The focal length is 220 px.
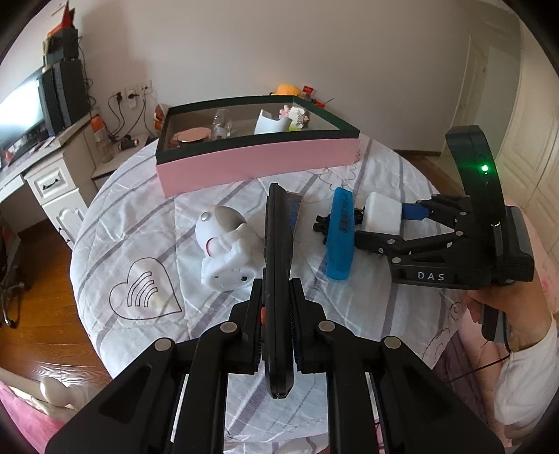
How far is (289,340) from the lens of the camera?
0.07m

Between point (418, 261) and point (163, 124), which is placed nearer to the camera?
point (418, 261)

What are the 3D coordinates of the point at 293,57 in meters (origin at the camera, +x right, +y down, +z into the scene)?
(0.129, -1.126, 1.072)

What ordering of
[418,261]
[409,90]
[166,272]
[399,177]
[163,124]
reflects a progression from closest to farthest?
[418,261]
[166,272]
[163,124]
[399,177]
[409,90]

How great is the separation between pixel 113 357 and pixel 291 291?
15.0 centimetres

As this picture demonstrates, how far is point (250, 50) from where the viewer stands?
3.152ft

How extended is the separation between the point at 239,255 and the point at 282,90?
4.168 ft

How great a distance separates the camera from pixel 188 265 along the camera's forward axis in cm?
17.3

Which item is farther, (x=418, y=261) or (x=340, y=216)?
(x=340, y=216)

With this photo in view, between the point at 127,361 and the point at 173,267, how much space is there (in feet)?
0.30

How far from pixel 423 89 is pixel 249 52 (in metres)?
1.89

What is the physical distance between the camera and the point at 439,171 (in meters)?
2.01

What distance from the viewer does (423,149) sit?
2185mm

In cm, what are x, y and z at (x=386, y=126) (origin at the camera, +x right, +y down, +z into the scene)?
(110.9, -102.2, 174.1)

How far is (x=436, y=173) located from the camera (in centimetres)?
195.7

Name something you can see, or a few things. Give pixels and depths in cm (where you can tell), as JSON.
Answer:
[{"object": "round pink tin", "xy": [193, 134], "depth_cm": 23.9}, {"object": "clear bottle", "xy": [221, 124]}]

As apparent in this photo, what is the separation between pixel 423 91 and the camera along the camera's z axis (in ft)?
5.04

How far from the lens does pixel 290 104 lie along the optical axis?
1.409 feet
